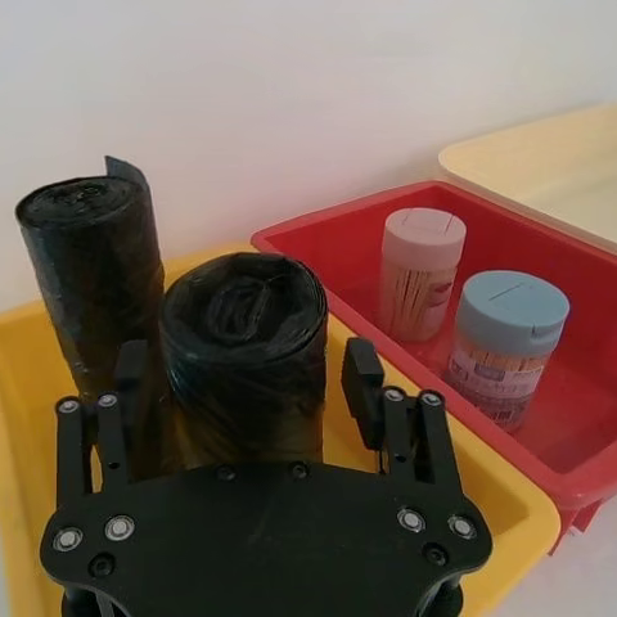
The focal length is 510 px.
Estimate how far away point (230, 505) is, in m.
0.115
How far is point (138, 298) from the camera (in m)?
0.206
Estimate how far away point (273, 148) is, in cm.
40.3
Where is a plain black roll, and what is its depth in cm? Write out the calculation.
Position in the image: (88, 275)
Opposite edges: (46, 306), (162, 269)
Size in pixels = sqrt((162 - 46)**2 + (306 - 269)**2) = 122 px
True size ~ 4.9 cm
Distance from the camera = focal length * true size / size in pixels = 510 * 4.9 / 122 = 20.5 cm
